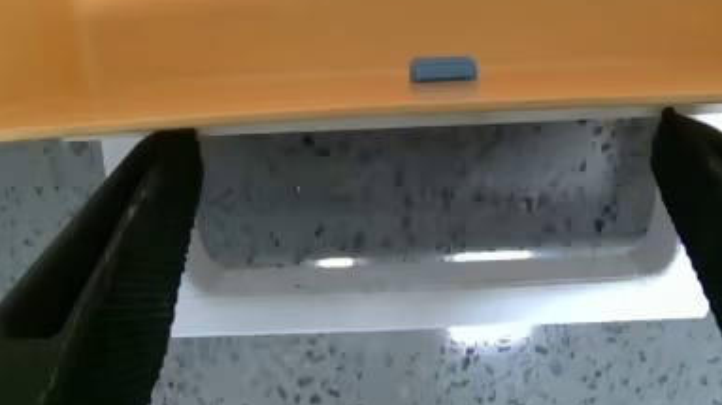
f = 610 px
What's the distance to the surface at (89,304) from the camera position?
7.8 cm.

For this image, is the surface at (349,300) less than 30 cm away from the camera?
Yes.

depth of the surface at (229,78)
16.3 cm.

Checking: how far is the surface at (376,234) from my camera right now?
17.7 cm.

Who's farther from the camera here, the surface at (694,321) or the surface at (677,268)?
The surface at (694,321).

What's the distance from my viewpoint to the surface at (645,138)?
16.7 cm.

